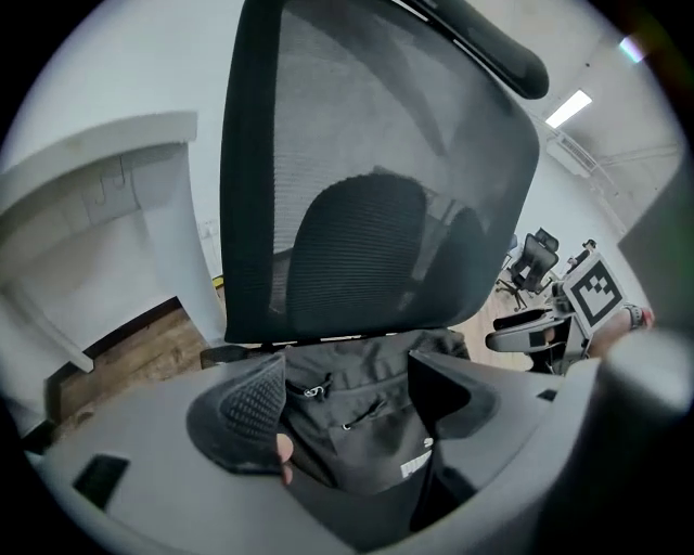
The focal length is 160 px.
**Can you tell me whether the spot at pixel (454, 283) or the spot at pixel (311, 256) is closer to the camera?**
The spot at pixel (311, 256)

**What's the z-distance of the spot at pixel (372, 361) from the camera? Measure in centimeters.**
Roughly 26.3 cm

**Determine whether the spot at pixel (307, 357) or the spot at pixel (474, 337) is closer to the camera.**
The spot at pixel (307, 357)

